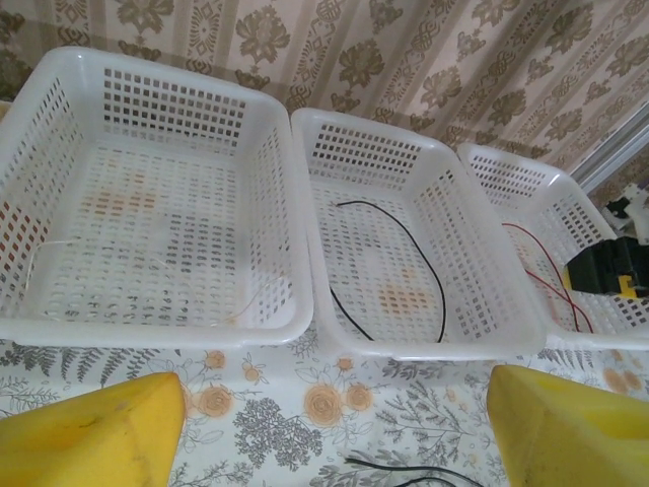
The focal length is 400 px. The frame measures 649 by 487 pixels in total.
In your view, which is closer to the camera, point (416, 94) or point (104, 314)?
point (104, 314)

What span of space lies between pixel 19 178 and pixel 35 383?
0.571 feet

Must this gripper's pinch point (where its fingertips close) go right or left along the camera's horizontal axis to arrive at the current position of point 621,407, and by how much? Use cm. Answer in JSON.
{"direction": "right", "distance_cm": 5.2}

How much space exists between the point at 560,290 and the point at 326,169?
0.439m

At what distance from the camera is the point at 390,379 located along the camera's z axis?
442 mm

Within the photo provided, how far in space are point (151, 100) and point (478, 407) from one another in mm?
538

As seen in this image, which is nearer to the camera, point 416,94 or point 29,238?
point 29,238

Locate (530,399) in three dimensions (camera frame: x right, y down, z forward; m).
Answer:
(0.039, 0.030, 0.075)

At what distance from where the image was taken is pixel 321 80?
56.3cm

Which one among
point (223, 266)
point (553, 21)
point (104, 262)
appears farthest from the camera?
point (553, 21)

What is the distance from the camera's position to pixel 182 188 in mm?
496

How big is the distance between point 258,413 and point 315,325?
11.6 centimetres

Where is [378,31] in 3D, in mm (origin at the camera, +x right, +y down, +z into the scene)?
(68, -282, 522)

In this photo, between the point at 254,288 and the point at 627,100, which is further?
the point at 627,100

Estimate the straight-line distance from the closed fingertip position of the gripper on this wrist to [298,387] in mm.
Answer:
325

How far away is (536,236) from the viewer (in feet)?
2.390

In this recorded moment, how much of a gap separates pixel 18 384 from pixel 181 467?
146 millimetres

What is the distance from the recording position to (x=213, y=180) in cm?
52.4

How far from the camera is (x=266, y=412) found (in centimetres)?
37.1

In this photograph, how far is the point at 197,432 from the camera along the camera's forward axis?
33.9cm

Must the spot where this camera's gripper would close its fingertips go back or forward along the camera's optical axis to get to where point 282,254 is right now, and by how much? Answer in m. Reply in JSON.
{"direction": "forward", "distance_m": 0.296}

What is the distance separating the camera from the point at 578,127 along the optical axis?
73.1 cm

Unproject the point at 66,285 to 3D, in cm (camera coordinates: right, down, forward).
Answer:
(-24.8, 3.9, 37.1)

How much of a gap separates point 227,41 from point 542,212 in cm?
61.3

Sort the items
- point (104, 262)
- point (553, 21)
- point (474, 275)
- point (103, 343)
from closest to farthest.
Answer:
point (103, 343) < point (104, 262) < point (474, 275) < point (553, 21)

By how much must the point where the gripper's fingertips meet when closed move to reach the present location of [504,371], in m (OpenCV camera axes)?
(0.037, -0.007, -0.008)

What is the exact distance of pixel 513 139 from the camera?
72.3 cm
